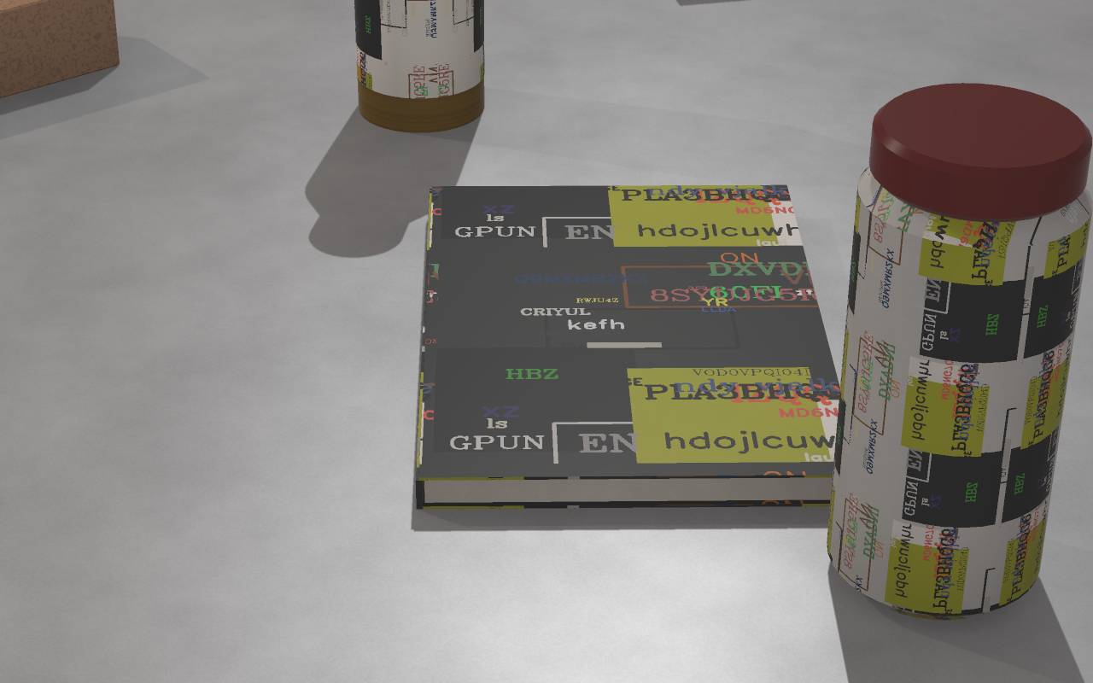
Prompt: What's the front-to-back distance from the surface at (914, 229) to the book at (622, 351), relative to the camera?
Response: About 0.163 meters

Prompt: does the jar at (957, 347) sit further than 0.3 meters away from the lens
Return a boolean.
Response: True

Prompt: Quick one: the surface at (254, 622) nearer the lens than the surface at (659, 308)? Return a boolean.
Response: True

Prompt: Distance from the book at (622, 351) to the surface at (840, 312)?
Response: About 0.091 meters

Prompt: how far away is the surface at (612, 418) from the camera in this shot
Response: About 0.689 meters

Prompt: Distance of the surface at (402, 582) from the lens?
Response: About 0.634 meters

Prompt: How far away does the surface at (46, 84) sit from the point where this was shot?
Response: About 0.930 meters

